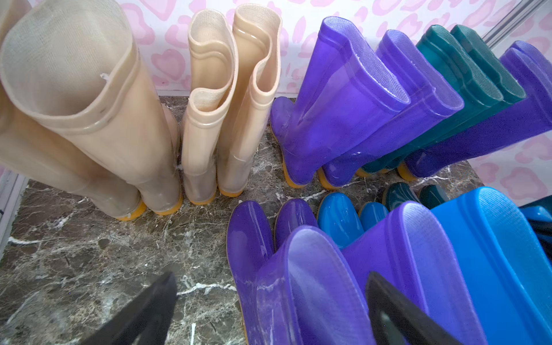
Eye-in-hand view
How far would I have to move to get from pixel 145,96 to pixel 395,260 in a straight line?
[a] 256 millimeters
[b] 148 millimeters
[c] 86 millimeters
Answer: a
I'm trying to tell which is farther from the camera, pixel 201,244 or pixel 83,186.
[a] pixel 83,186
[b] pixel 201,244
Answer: b
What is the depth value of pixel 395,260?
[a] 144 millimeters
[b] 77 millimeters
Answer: a
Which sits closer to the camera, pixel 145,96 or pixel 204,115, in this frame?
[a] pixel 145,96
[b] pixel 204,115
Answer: b
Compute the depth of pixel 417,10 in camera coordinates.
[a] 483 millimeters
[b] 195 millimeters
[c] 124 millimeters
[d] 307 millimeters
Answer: a
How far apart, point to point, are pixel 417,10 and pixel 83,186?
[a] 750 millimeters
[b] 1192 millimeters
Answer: a
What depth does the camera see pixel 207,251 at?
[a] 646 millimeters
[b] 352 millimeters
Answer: b
